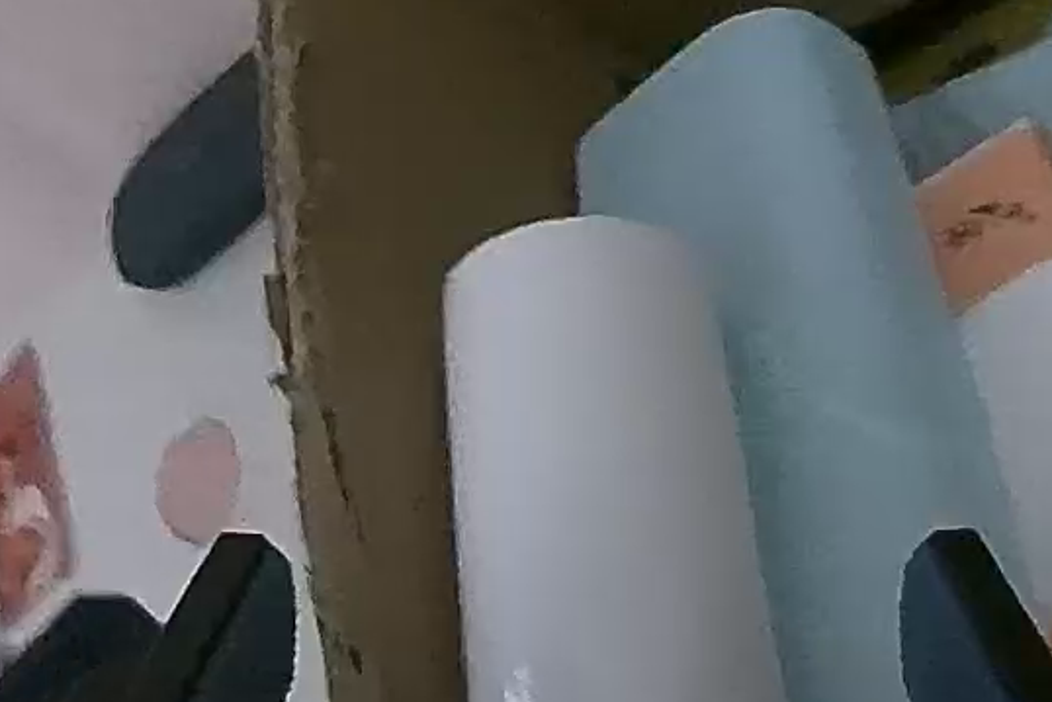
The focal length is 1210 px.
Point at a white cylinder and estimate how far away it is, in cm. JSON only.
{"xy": [620, 667], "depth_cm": 14.3}
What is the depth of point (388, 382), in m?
0.185
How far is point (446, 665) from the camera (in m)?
0.165
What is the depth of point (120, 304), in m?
0.568
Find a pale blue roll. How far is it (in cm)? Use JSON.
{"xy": [761, 145], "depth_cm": 20.4}
